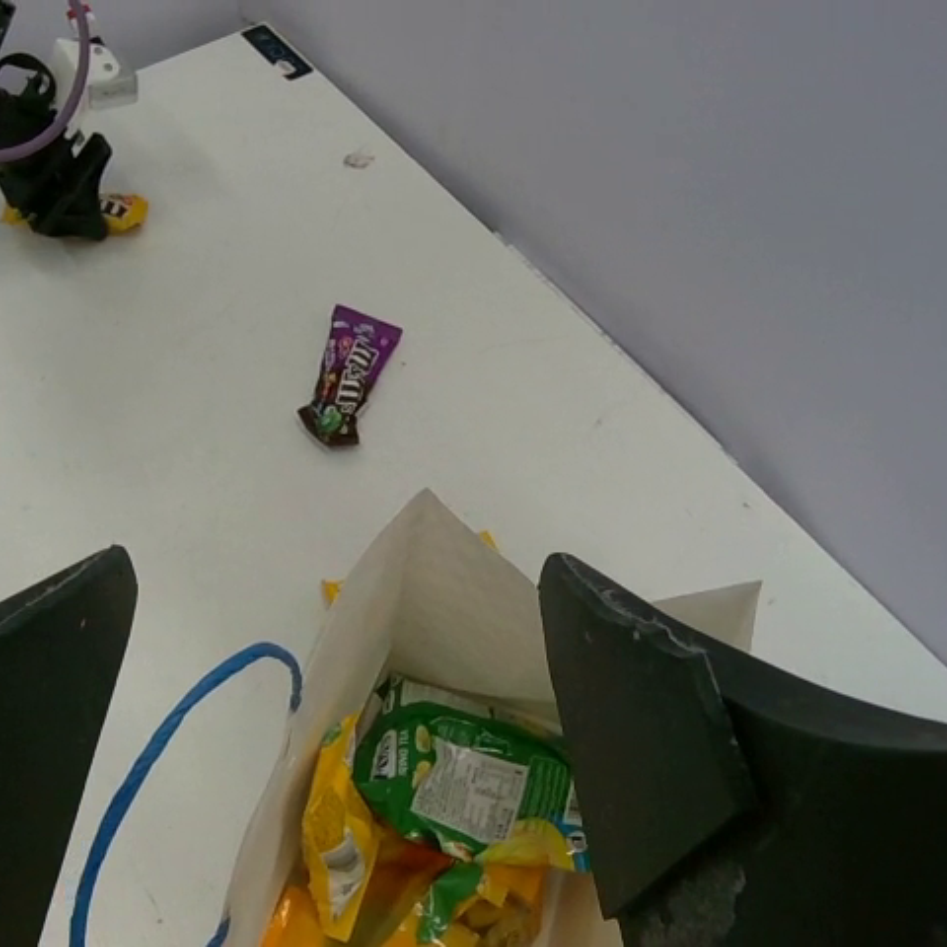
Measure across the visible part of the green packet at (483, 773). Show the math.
Real span ≈ 8.4 cm
Edge pixels: (455, 854), (505, 715)
Apparent span = √((505 - 455)² + (854 - 715)²) = 148 px
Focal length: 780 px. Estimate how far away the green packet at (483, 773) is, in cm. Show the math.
Depth = focal length · real span / apparent span = 780 · 8.4 / 148 = 44.3 cm
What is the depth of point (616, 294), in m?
0.674
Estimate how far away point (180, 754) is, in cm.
51.9
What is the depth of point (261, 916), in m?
0.385
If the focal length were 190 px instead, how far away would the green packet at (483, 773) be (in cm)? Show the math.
Depth = focal length · real span / apparent span = 190 · 8.4 / 148 = 10.8 cm
